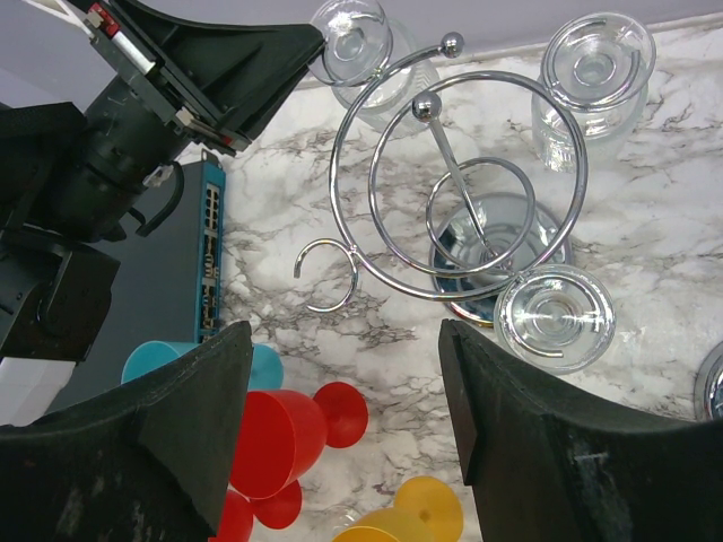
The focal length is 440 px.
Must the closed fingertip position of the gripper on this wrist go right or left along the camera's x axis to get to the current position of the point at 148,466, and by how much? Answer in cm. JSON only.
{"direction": "left", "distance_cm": 3.3}

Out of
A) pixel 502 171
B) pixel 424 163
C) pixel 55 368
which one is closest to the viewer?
pixel 55 368

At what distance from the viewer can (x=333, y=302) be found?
0.541m

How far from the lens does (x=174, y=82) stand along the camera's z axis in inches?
9.92

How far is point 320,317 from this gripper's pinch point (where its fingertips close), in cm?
40.0

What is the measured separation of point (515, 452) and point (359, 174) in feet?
1.644

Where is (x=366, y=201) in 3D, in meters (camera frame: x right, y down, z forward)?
(0.002, -0.089, 0.544)

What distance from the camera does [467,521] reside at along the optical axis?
17.61 inches

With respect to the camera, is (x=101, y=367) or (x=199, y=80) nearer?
(x=199, y=80)

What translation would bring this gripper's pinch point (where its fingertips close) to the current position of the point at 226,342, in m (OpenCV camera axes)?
(-0.033, 0.000, -0.025)

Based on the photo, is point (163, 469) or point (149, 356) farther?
point (149, 356)

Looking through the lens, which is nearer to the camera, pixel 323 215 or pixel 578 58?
pixel 578 58

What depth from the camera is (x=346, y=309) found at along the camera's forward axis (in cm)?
53.4

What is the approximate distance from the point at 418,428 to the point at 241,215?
14.37 inches

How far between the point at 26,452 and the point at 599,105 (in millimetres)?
280

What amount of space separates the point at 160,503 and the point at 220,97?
24.6 cm

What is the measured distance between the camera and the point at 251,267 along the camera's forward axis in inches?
23.43

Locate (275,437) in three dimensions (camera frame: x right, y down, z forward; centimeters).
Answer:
(-7.3, 13.3, 36.0)

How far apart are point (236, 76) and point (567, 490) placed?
0.916 ft

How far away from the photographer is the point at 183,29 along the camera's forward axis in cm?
25.8

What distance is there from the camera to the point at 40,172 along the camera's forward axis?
0.830 feet

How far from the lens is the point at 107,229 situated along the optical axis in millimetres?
304

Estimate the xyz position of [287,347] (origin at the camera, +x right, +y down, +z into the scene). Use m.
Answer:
(-0.097, 0.092, 0.556)

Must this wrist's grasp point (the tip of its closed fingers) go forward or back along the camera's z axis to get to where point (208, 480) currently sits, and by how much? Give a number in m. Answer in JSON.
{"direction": "back", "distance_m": 0.042}

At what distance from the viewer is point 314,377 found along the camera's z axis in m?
0.536

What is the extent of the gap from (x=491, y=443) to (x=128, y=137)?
0.271 m

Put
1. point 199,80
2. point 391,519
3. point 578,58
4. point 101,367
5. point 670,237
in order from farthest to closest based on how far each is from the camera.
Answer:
point 101,367 → point 670,237 → point 391,519 → point 199,80 → point 578,58
